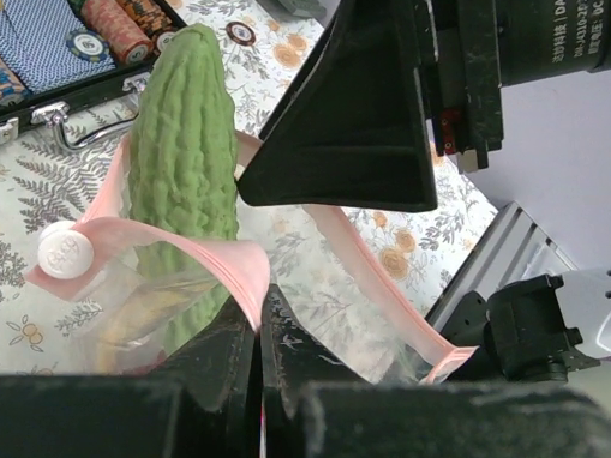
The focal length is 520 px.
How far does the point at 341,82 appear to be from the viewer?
0.173 metres

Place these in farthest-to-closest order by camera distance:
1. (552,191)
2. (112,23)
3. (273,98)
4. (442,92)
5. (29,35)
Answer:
(552,191) > (273,98) > (112,23) > (29,35) > (442,92)

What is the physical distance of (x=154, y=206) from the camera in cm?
17.8

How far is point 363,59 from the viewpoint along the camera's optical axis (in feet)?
0.546

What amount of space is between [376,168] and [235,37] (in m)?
0.515

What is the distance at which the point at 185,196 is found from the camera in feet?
0.579

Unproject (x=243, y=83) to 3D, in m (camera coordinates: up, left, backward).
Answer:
(0.173, 0.075, -0.607)

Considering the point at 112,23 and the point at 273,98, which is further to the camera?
the point at 273,98

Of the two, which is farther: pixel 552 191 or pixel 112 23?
pixel 552 191

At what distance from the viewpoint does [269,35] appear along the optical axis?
0.679 m

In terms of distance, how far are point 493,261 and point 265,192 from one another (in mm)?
532

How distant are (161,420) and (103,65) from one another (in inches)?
20.20

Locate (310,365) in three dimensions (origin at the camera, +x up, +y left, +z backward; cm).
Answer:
(-2.3, -0.1, -8.6)

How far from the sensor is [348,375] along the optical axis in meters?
0.083

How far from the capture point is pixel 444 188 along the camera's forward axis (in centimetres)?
70.6

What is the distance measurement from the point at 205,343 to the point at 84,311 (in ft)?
1.083

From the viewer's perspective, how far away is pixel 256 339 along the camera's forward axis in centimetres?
10.2

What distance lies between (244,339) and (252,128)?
1.643 ft

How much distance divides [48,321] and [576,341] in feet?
1.327

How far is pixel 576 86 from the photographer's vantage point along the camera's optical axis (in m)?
0.657

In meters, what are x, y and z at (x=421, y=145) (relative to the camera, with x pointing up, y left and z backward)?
(0.028, -0.039, -0.178)

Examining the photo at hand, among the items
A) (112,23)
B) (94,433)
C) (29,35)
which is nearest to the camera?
(94,433)

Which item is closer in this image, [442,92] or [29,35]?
[442,92]
